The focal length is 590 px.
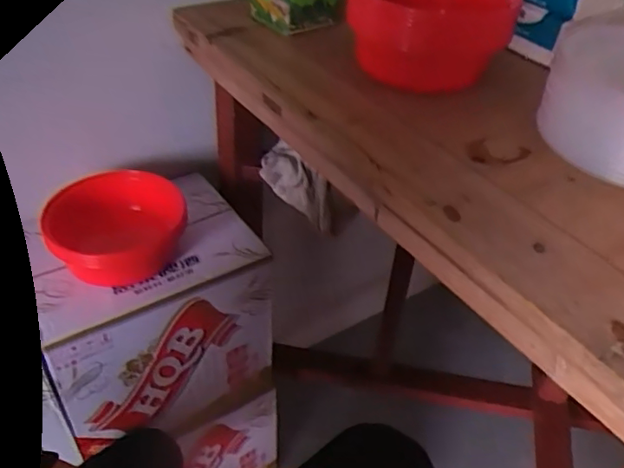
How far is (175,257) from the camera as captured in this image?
0.777m

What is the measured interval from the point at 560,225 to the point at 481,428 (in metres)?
0.768

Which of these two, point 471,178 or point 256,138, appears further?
point 256,138

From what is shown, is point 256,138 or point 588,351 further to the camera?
point 256,138

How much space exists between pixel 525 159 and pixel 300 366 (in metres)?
0.739

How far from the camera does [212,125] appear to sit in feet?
2.824

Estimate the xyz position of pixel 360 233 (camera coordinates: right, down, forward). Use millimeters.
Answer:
(105, -1, 1290)

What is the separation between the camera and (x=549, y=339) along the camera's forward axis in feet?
1.278

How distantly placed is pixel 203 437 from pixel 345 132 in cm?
62.5

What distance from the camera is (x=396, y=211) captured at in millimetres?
491

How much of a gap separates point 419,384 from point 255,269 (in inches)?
20.12

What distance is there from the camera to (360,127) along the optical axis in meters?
0.543

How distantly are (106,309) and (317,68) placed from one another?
374 mm

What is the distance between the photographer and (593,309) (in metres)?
0.389

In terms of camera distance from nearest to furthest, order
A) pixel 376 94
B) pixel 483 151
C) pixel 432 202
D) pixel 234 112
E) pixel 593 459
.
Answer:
pixel 432 202
pixel 483 151
pixel 376 94
pixel 234 112
pixel 593 459

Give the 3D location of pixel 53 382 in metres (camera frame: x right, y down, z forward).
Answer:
(-0.303, 0.174, 0.694)

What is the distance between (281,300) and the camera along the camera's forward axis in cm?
141.1

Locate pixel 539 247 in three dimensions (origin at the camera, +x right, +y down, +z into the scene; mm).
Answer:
(166, 10, 431)

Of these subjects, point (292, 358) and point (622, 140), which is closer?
point (622, 140)

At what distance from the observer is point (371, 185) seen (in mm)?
509

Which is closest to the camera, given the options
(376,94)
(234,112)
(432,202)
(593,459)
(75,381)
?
(432,202)

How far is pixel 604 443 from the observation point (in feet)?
3.440

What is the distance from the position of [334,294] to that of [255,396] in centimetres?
47.6
